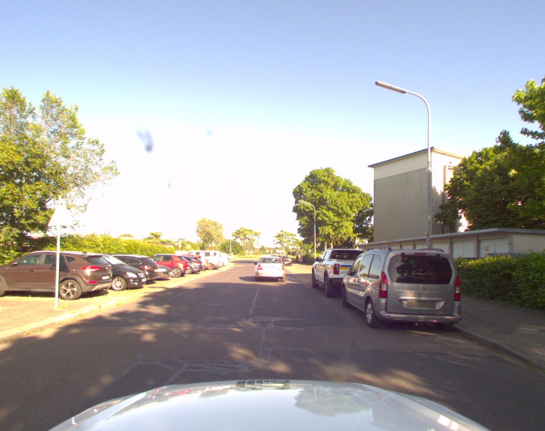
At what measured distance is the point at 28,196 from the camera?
16.5 m

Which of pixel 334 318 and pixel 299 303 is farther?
pixel 299 303

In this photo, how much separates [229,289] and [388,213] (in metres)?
45.3

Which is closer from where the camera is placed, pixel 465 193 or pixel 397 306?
pixel 397 306

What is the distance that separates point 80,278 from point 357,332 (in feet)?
30.5

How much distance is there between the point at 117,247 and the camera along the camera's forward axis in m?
25.4

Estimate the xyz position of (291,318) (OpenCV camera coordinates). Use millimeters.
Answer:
(454, 2504, 7943)

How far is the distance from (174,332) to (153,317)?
198 cm

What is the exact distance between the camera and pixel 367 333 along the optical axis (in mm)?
6753

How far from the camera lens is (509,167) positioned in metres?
11.4

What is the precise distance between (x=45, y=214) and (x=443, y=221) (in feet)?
140

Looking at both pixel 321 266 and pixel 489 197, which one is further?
pixel 489 197

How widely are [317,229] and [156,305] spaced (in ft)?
138

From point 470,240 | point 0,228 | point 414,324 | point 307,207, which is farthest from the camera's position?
point 307,207

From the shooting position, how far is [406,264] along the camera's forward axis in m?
7.02

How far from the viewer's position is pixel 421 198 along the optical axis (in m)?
50.2

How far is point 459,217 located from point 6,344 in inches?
1939

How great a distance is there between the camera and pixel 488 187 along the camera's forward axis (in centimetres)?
3385

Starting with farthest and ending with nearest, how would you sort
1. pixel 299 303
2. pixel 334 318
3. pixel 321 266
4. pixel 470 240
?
1. pixel 470 240
2. pixel 321 266
3. pixel 299 303
4. pixel 334 318

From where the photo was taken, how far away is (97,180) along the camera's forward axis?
19312 millimetres

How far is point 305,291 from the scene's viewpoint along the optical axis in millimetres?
14171

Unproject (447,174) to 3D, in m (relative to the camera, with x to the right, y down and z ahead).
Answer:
(25.01, -5.58, 50.04)

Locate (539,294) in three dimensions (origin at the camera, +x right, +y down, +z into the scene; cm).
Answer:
(677, 202, 858)
